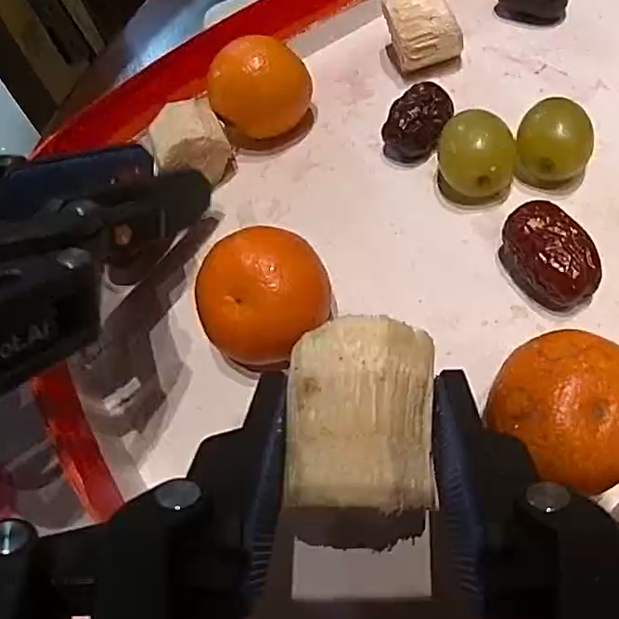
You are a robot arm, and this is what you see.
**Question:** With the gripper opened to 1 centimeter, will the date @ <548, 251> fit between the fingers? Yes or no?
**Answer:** no

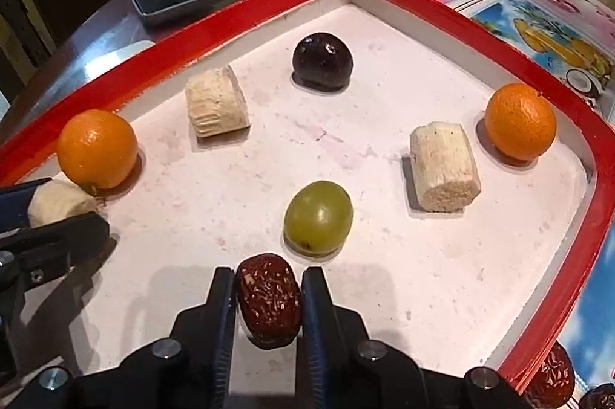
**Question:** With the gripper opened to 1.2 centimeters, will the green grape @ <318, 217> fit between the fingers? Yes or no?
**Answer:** no

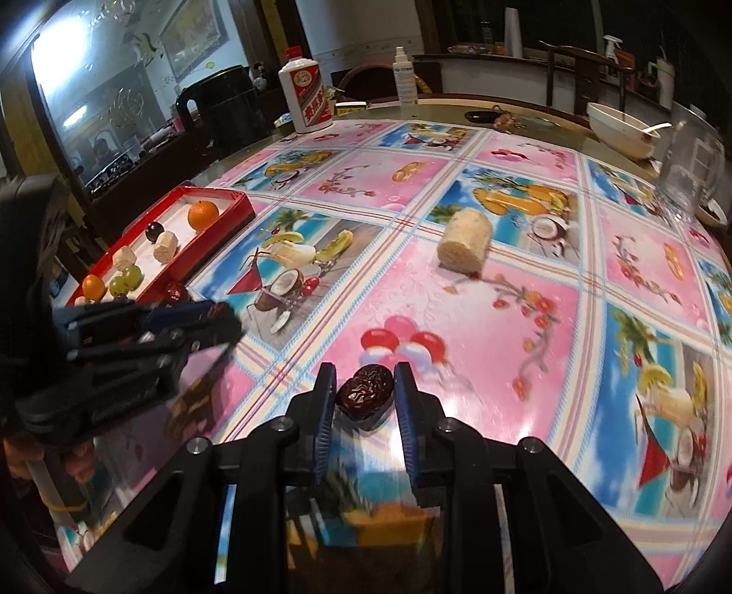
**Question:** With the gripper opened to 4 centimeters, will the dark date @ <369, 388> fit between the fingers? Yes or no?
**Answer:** yes

